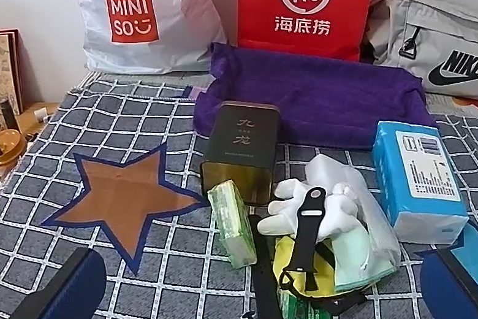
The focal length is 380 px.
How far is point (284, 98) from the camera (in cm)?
60.3
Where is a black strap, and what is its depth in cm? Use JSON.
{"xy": [309, 227], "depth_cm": 34.8}
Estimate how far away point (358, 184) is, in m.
0.40
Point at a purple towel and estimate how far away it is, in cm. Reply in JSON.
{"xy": [320, 99], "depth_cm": 61.3}
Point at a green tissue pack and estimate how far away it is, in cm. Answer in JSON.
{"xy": [231, 221], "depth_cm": 34.3}
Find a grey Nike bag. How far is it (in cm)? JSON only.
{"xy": [451, 54], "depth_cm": 62.6}
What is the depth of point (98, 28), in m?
0.57
